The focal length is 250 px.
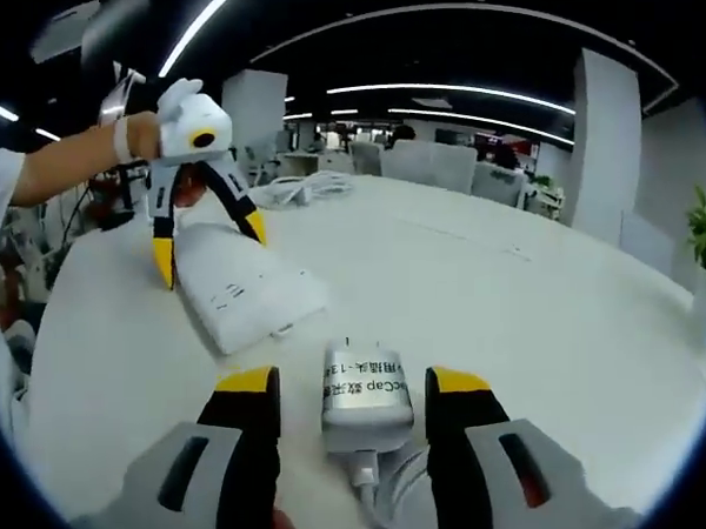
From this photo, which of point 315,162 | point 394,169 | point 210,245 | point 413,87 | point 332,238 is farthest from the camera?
point 413,87

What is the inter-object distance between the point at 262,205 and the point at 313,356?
41.5 cm

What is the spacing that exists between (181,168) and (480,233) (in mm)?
469

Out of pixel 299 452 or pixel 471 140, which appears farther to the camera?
pixel 471 140

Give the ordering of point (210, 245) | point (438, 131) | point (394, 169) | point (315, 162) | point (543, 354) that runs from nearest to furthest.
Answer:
point (543, 354) → point (210, 245) → point (394, 169) → point (315, 162) → point (438, 131)

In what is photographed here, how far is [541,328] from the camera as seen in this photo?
171mm

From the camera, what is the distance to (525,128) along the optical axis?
11.242ft

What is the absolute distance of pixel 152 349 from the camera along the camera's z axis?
0.125 metres

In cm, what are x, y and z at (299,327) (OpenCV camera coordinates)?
(-3.8, 4.5, 16.9)

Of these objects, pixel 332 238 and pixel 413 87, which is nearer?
pixel 332 238

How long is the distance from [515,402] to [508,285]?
0.538ft

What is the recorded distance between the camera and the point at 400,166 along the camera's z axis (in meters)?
1.204

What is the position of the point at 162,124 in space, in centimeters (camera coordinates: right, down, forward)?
(-18.0, -13.3, 15.5)

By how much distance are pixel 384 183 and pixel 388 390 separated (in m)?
0.880

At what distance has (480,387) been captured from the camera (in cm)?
7.8

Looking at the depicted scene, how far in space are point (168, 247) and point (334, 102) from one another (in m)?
5.571

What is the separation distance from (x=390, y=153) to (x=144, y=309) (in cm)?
129.8

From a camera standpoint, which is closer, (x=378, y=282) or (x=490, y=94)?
(x=378, y=282)

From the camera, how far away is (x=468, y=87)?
329.8 centimetres

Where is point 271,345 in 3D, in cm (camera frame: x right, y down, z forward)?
(-5.4, 5.3, 15.1)

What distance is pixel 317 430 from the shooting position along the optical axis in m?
0.099

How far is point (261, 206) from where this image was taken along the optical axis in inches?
18.68

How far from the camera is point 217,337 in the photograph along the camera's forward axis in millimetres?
132
